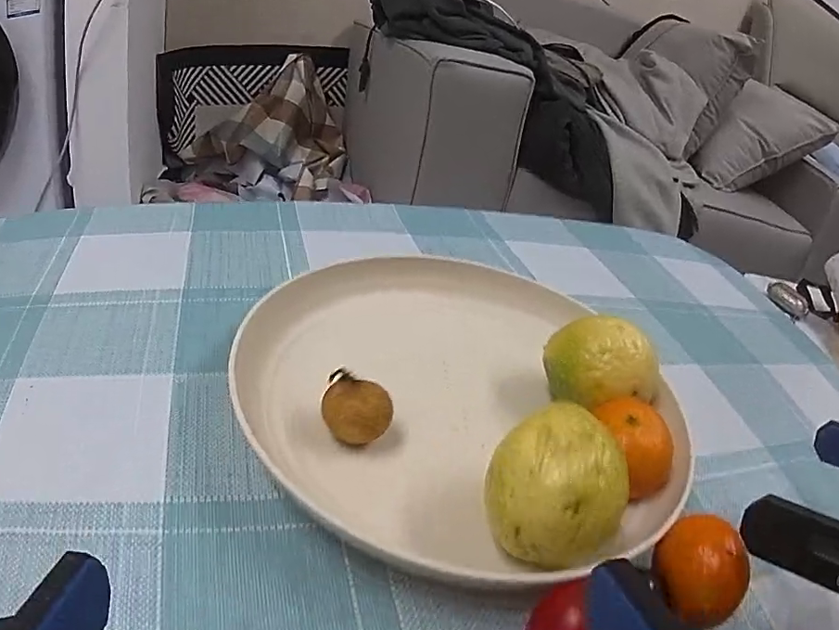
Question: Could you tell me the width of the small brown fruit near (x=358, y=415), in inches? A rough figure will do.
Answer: About 1 in across.

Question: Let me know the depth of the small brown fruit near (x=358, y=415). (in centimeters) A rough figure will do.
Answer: Depth: 21 cm.

